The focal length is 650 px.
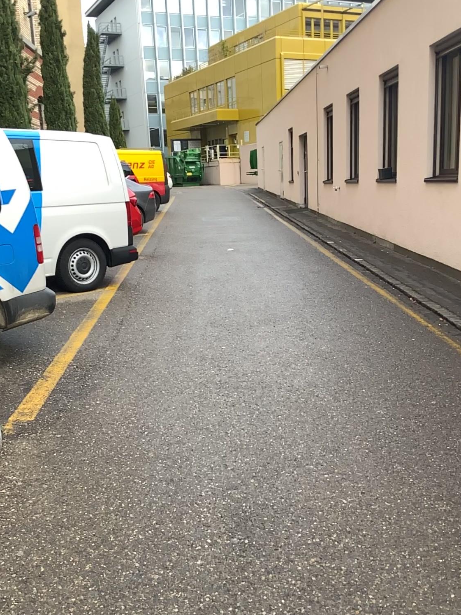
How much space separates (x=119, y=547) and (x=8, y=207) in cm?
313

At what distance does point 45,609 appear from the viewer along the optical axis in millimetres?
2305

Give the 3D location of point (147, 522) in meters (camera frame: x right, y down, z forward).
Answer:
(-0.36, 0.94, 2.84)

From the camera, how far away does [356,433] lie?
12.2ft

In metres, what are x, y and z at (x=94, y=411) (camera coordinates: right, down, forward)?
(-0.84, 0.65, 4.09)

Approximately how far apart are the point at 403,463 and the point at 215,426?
1.10 meters

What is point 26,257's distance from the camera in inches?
198

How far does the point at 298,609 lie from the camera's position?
226cm

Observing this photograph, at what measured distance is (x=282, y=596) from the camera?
2.33 metres

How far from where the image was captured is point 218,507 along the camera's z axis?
2.96 metres

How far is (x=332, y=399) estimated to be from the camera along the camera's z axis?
426cm

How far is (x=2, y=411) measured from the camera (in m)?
4.10

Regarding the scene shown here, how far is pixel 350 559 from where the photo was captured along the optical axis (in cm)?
254

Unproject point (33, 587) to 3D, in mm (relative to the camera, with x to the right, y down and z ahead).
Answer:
(-732, 1038, 2425)

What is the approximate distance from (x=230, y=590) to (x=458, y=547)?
95 centimetres
